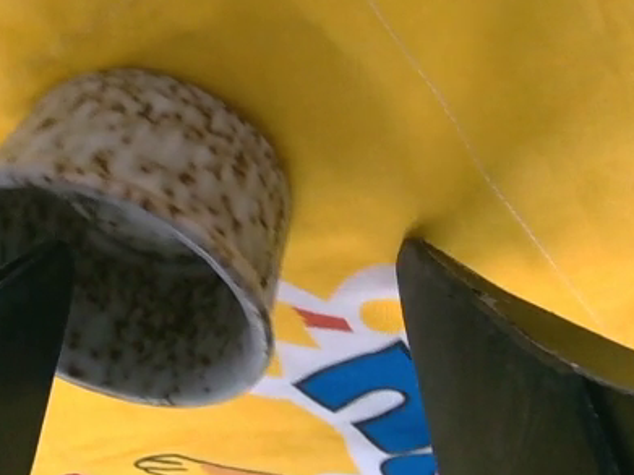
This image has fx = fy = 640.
Q1. Identify whether the speckled cup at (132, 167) is left or right of the gripper in the image.
A) left
B) right
A1. A

